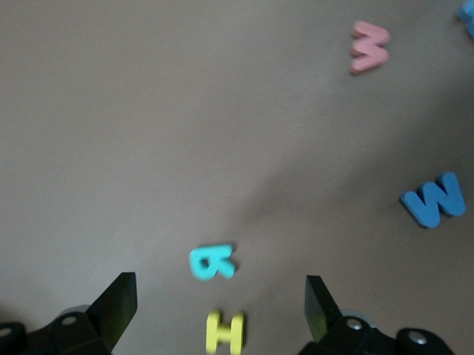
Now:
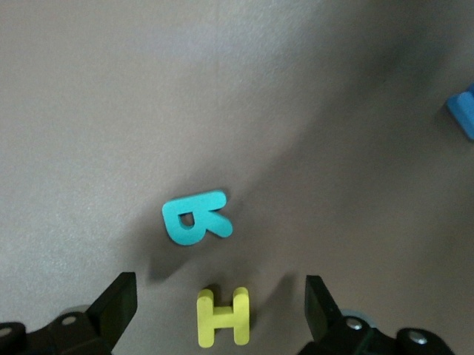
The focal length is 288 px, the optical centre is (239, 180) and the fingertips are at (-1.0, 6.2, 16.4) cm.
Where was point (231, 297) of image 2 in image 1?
[231, 321]
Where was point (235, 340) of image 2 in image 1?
[231, 352]
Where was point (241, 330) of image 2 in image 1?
[235, 345]
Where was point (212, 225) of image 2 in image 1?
[221, 268]
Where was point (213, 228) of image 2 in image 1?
[221, 270]
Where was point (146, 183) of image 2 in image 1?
[182, 235]
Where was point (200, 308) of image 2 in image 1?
[208, 325]
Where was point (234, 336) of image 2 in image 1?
[230, 350]
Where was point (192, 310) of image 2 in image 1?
[203, 327]
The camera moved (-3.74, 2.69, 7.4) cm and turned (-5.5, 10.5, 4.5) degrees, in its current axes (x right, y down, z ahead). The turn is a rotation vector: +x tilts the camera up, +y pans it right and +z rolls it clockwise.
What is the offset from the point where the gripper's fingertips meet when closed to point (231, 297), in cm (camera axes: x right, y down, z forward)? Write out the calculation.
Match in image 1: (231, 321)
Lens distortion: small
Corrected for the turn = (231, 321) rotated by (5.5, -10.5, -4.5) degrees = (189, 293)
Disparity in x = 189 − 231 = -42 px
Pixels from centre = 189 − 239 = -50 px
Depth = (focal length × move right − pixels from centre × move ahead) ÷ disparity = (288 × (-3.74) − (-50) × 7.4) ÷ (-42) = (-1077.12 − (-370)) ÷ (-42) = -707.12 ÷ (-42) = 16.8 cm
Right of the camera = (x − centre x) × depth ÷ focal length = (231 − 239) × 16.8 ÷ 288 = -0.5 cm
Down from the camera = (y − centre y) × depth ÷ focal length = (297 − 180) × 16.8 ÷ 288 = 6.8 cm
Offset = (right, down, depth) − fingertips = (-0.5, 6.8, 16.8) − (-1.0, 6.2, 16.4) = (0.5, 0.6, 0.4) cm
If I closed now, would that point be between the fingertips? yes
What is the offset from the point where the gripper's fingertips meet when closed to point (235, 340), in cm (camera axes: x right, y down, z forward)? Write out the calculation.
Match in image 1: (231, 352)
Lens distortion: small
Corrected for the turn = (231, 352) rotated by (5.5, -10.5, -4.5) degrees = (191, 321)
Disparity in x = 191 − 235 = -44 px
Pixels from centre = 191 − 239 = -48 px
Depth = (focal length × move right − pixels from centre × move ahead) ÷ disparity = (288 × (-3.74) − (-48) × 7.4) ÷ (-44) = (-1077.12 − (-355.2)) ÷ (-44) = -721.92 ÷ (-44) = 16.4 cm
Right of the camera = (x − centre x) × depth ÷ focal length = (235 − 239) × 16.4 ÷ 288 = -0.2 cm
Down from the camera = (y − centre y) × depth ÷ focal length = (340 − 180) × 16.4 ÷ 288 = 9.1 cm
Offset = (right, down, depth) − fingertips = (-0.2, 9.1, 16.4) − (-1.0, 6.2, 16.4) = (0.8, 2.9, 0.0) cm
If I closed now, would that point be between the fingertips? no
